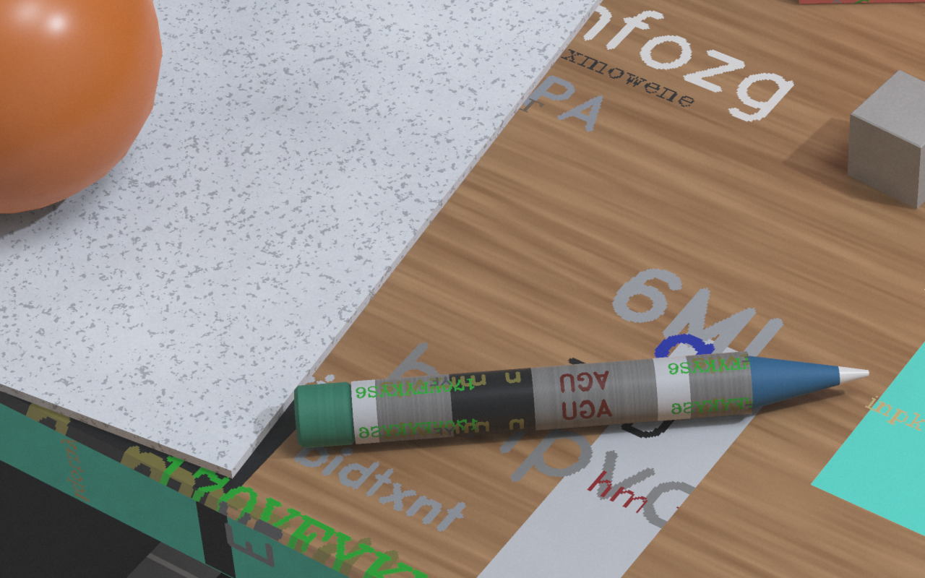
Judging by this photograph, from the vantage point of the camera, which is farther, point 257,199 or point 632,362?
point 257,199

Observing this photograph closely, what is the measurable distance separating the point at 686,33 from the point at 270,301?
149 mm

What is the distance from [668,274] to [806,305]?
36 mm

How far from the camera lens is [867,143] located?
844 mm

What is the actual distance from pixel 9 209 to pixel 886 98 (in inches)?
8.84

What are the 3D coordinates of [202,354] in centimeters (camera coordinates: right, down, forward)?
(-6.4, 1.6, 81.7)

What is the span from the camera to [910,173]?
2.754 ft

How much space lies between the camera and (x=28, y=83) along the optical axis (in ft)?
2.644

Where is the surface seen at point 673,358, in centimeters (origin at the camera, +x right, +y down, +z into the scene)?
(5.0, 1.7, 79.2)

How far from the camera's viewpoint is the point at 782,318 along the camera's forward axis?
32.30 inches

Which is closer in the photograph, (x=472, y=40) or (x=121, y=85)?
(x=121, y=85)

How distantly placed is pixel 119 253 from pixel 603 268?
123mm

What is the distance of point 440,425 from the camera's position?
2.585ft

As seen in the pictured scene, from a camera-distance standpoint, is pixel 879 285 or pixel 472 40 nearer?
pixel 879 285

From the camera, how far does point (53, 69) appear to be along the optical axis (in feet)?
2.650

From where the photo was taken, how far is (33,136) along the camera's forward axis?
81.2 centimetres

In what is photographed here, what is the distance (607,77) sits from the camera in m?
0.889
